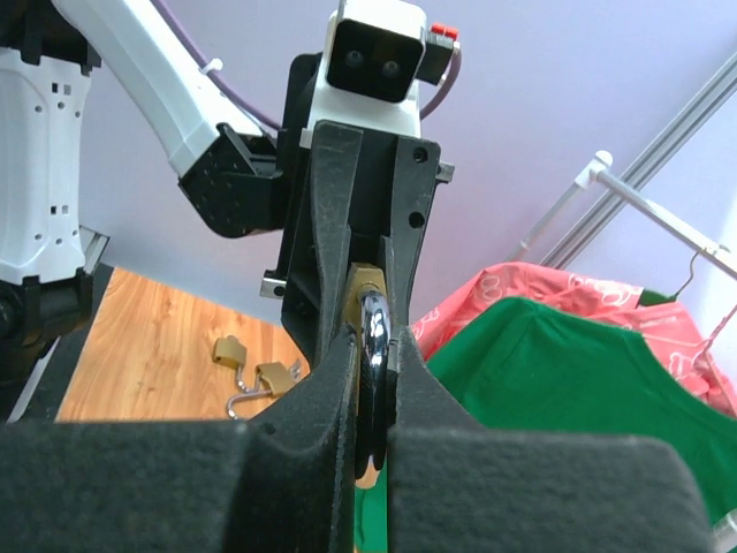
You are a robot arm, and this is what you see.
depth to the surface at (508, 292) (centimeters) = 63.3
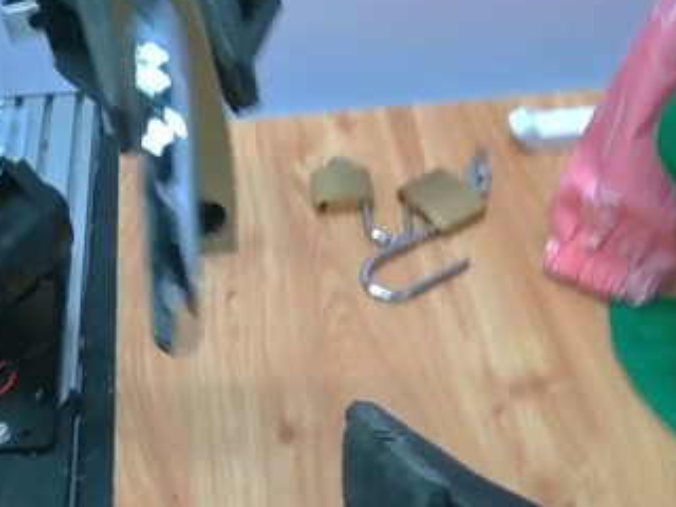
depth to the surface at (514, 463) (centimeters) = 60.0
